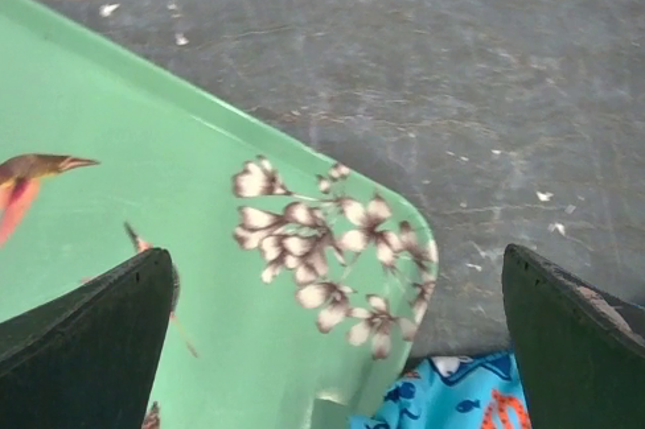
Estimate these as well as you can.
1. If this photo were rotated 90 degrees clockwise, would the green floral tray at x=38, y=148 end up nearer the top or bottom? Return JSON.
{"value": "top"}
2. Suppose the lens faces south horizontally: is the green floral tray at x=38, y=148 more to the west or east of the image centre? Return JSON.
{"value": "east"}
